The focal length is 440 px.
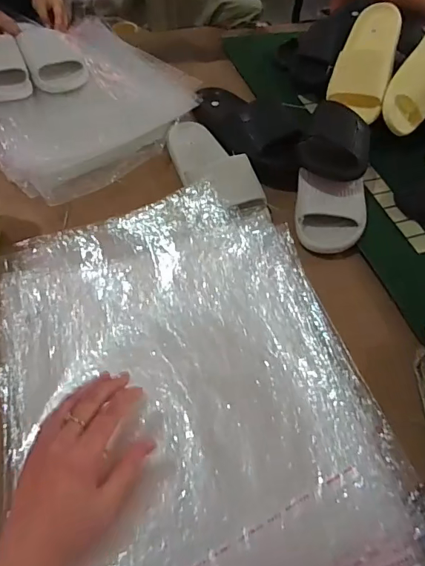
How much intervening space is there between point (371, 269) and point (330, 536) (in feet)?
1.113

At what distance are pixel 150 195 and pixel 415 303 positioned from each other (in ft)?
1.352

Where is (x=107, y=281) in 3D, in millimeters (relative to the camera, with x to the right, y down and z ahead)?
(-130, -7, 553)

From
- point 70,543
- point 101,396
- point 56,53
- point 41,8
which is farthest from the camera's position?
point 41,8

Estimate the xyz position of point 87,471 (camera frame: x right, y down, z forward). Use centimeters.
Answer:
(-10.2, 14.8, 38.7)

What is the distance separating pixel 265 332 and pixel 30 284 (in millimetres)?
285

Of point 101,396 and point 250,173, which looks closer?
point 101,396

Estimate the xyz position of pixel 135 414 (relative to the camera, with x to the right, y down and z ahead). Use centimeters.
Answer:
(-7.0, 11.4, 42.4)

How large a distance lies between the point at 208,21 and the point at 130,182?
0.561 meters

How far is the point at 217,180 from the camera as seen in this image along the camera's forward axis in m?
0.655

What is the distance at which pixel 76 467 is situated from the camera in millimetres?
383

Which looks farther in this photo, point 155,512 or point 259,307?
point 259,307

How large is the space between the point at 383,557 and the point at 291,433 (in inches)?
4.90

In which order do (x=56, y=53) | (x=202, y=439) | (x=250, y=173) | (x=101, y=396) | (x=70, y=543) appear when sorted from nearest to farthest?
(x=70, y=543), (x=101, y=396), (x=202, y=439), (x=250, y=173), (x=56, y=53)

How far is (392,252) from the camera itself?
25.87 inches

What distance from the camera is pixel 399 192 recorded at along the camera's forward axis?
704 mm

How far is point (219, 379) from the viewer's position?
51.2 centimetres

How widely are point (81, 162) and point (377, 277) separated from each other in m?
0.485

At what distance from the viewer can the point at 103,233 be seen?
0.587m

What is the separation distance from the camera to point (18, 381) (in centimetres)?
49.0

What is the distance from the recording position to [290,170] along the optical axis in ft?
2.164

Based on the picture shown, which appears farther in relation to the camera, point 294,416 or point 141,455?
point 294,416

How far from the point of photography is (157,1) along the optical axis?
3.645 ft
